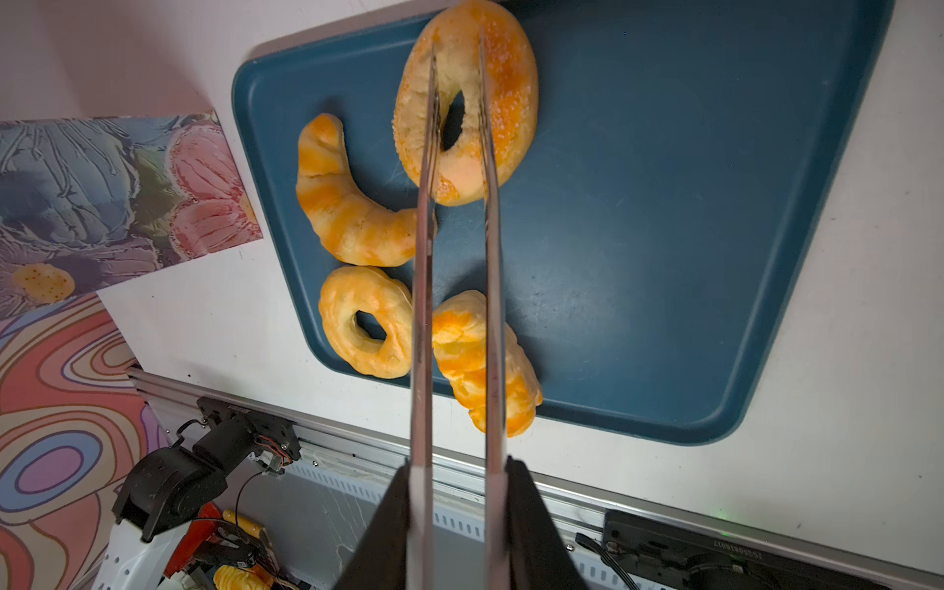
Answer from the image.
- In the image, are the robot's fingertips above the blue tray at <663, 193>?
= no
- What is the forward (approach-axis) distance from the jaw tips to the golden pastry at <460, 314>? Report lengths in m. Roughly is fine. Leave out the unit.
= 0.14
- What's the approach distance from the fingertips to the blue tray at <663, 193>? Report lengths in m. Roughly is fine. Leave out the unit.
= 0.14
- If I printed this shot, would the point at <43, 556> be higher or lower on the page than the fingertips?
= lower
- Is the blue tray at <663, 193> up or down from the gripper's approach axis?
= up
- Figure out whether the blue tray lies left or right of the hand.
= right
